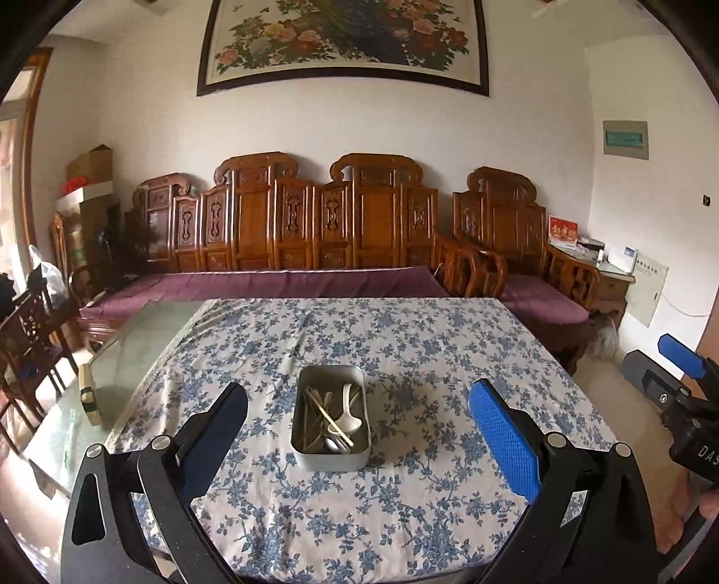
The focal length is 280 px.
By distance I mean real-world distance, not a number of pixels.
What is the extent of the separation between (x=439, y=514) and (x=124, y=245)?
7.248ft

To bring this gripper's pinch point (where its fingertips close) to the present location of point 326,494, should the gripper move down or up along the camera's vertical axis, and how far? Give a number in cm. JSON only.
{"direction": "down", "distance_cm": 24.7}

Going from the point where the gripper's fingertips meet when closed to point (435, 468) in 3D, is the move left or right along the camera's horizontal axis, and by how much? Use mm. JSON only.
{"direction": "right", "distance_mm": 125}

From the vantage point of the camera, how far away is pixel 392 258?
5.063ft

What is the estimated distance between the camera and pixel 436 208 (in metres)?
1.48

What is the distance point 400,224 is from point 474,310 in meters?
0.79

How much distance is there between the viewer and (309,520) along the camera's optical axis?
11.75 inches

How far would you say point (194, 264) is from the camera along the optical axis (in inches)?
58.54

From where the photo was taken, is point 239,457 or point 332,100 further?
point 332,100

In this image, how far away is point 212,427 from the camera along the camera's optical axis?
8.1 centimetres

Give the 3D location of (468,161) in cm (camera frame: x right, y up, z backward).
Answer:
(66.2, 88.1, -142.3)

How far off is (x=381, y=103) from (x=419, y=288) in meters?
1.09

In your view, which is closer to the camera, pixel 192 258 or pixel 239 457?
pixel 239 457

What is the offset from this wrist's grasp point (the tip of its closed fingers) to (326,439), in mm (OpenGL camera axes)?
(-50, -176, -267)

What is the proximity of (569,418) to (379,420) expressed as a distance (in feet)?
1.39

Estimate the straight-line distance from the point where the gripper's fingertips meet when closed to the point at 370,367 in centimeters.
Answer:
50.1

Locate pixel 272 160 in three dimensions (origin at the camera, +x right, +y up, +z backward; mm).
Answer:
(-491, 827, -1359)

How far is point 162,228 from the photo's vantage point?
4.680 ft

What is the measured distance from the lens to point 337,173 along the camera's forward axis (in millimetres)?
1416

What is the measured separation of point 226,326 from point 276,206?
3.057 feet

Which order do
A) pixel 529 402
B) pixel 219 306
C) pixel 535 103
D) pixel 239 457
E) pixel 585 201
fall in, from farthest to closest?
pixel 585 201 > pixel 535 103 > pixel 219 306 > pixel 529 402 > pixel 239 457

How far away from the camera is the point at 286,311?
84.5 cm

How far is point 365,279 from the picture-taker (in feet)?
4.52

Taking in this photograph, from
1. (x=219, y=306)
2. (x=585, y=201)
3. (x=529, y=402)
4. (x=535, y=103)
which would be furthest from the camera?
(x=585, y=201)

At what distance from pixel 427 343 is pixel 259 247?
46.05 inches

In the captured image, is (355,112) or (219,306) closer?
(219,306)

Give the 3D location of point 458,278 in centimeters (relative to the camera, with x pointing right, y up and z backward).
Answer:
(44.3, 12.3, -117.9)
